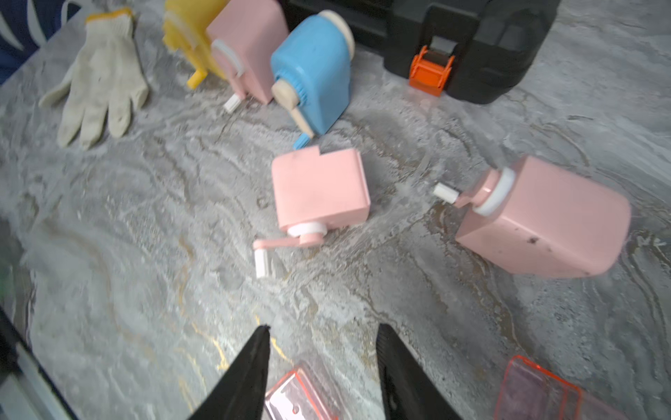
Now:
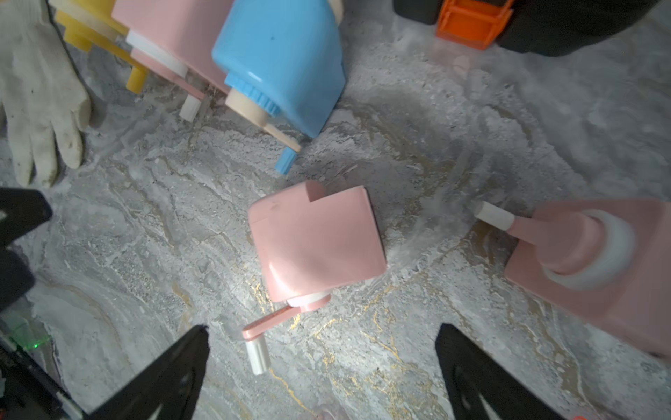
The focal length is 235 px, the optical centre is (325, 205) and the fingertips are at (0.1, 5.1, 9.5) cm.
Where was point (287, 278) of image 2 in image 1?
[295, 206]
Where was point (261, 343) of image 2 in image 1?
[267, 253]
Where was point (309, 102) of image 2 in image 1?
[327, 98]
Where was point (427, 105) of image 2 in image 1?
[402, 124]
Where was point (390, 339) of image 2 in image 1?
[366, 291]
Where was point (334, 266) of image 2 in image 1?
[331, 200]
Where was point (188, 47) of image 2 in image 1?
[253, 55]
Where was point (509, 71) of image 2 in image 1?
[455, 111]
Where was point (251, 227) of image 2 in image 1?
[272, 172]
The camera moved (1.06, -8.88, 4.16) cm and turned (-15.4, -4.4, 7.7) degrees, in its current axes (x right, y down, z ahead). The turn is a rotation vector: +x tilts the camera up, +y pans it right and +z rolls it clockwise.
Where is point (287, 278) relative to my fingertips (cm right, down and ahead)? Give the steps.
In image 1: (295, 206)
Lens distortion: small
Without the rotation = (295, 206) rotated by (15.4, 4.4, -7.7) degrees = (309, 145)
Shift in y = 145 − 278 = -133 px
Pixels from centre = 145 − 205 = -60 px
Depth = (focal length × move down − pixels from centre × move ahead) ÷ shift = (235 × (-8.88) − (-60) × 4.16) ÷ (-133) = (-2086.8 − (-249.6)) ÷ (-133) = -1837.2 ÷ (-133) = 13.8 cm
Right of the camera ≈ -2.2 cm
Down from the camera ≈ 4.0 cm
From the fingertips = (right, down, depth) − fingertips = (-2.2, 4.0, 13.8) − (0.1, 5.1, 9.5) = (-2.3, -1.1, 4.3) cm
If I closed now, would that point be between the fingertips? no
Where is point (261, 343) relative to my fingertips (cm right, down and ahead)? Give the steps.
In image 1: (267, 253)
Lens distortion: small
Without the rotation = (267, 253) rotated by (15.4, 4.4, -7.7) degrees = (289, 195)
Shift in y = 195 − 343 = -148 px
Pixels from centre = 195 − 205 = -10 px
Depth = (focal length × move down − pixels from centre × move ahead) ÷ shift = (235 × (-8.88) − (-10) × 4.16) ÷ (-148) = (-2086.8 − (-41.6)) ÷ (-148) = -2045.2 ÷ (-148) = 13.8 cm
Right of the camera ≈ -3.8 cm
Down from the camera ≈ 7.5 cm
From the fingertips = (right, down, depth) − fingertips = (-3.8, 7.5, 13.8) − (0.1, 5.1, 9.5) = (-3.9, 2.4, 4.3) cm
If I closed now, would that point be between the fingertips? no
